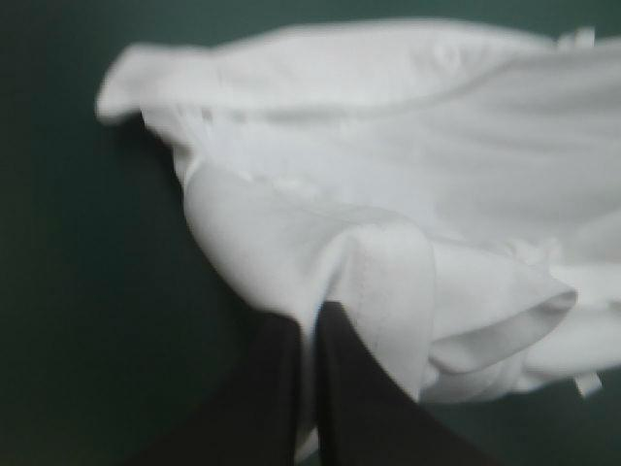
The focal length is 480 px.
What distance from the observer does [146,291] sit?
34.9 cm

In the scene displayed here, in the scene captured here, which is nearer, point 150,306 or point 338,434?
point 338,434

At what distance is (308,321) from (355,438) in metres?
0.044

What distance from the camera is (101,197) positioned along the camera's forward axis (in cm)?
36.2

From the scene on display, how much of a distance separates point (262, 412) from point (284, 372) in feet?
0.042

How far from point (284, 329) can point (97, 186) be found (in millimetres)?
309

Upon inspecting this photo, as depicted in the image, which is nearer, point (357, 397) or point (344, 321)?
point (357, 397)

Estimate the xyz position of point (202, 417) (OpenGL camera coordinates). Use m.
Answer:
(-0.015, -0.030, -0.070)

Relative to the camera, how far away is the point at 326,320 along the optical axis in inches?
4.07

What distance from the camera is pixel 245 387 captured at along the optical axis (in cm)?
7.9

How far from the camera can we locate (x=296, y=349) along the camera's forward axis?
9.5 centimetres

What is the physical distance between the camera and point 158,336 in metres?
0.341

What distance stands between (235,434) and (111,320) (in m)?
0.309

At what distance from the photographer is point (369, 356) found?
0.293ft

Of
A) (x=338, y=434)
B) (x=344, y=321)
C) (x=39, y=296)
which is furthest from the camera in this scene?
(x=39, y=296)

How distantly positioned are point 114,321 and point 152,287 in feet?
0.111

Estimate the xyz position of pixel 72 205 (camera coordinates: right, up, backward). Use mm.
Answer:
(-174, 3, -359)

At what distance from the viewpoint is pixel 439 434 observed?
6.6 centimetres

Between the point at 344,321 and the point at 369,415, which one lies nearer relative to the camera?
the point at 369,415

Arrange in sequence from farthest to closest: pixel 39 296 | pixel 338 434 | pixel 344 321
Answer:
1. pixel 39 296
2. pixel 344 321
3. pixel 338 434

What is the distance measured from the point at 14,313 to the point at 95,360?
0.067 metres

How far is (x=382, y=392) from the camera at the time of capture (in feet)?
0.254

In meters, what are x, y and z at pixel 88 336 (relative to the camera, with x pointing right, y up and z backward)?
(-0.152, -0.089, -0.339)
